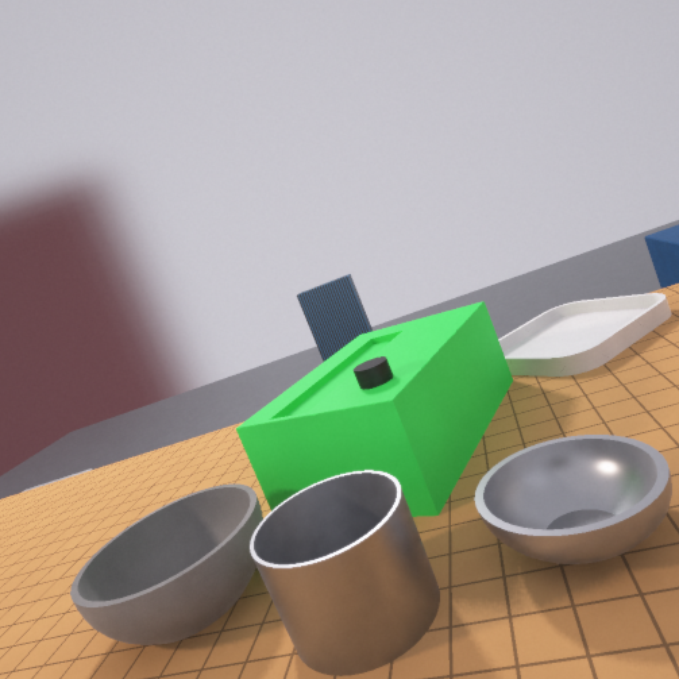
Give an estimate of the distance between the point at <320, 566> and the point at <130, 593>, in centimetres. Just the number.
19
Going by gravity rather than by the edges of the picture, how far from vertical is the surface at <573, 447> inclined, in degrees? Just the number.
9
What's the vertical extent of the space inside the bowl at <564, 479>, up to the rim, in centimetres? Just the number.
3
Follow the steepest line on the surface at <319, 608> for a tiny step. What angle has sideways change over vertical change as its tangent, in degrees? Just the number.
1
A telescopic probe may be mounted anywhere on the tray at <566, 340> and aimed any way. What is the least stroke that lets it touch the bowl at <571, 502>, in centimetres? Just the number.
17
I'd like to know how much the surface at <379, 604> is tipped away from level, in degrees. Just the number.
89
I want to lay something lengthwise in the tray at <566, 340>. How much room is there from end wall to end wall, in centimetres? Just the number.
14
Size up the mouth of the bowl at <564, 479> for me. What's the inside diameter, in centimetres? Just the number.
8
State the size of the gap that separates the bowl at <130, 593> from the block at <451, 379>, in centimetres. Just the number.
2
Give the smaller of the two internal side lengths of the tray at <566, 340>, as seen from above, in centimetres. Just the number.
12
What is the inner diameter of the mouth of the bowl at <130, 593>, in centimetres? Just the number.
11
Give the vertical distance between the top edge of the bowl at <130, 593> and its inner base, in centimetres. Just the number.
4
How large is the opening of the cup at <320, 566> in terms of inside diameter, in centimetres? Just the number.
7
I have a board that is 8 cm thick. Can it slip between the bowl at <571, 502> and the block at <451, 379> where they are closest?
No
